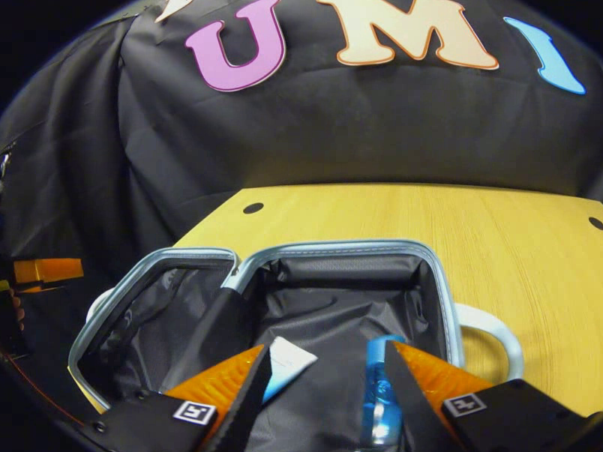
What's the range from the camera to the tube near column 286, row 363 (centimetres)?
21.7 cm

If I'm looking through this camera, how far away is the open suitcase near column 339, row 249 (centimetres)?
28.2 cm

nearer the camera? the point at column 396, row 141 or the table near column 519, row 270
The table near column 519, row 270

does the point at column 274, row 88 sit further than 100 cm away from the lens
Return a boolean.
False

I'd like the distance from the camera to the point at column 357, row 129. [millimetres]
509 mm

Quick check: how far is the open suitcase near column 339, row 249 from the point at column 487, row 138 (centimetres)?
48.5 cm

